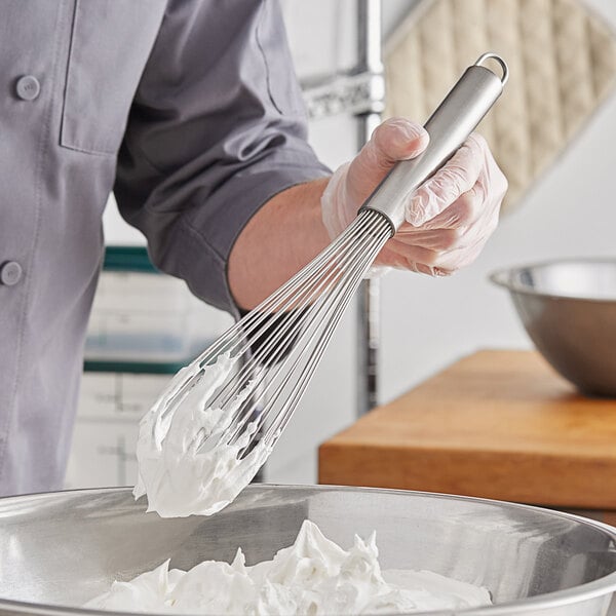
**Along the viewing direction, how far away is the point at [147, 77] in metres? Tell me briefly.**
About 1.42 m from the camera.

**Tell me the distance from the viewpoint to the whisk. [metres] Tell me briefly.**
The whisk sits about 1.10 m away.

**how far apart the whisk located at [322, 291] and the point at [147, 77]
[metres] Tell me briefly.**
I get 0.38 m.

**What's the camera depth reading for the point at [64, 7] in metres? Tell me briefly.**
1.31 m from the camera.

